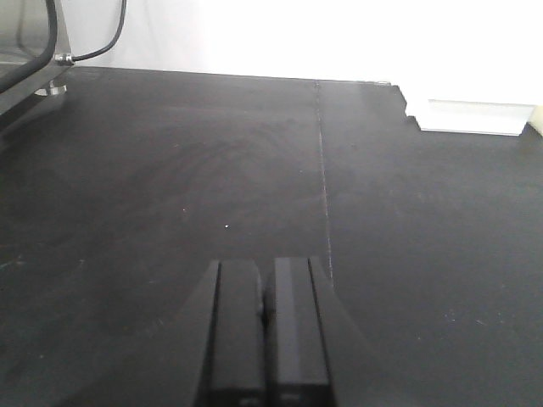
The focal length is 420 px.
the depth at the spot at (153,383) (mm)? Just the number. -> 62
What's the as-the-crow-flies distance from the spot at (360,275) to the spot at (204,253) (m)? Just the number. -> 0.130
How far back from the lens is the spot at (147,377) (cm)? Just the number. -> 6.3
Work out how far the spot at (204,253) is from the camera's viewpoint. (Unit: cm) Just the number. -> 35.3
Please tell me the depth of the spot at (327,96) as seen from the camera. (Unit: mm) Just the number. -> 677
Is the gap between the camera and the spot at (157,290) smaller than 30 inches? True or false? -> true
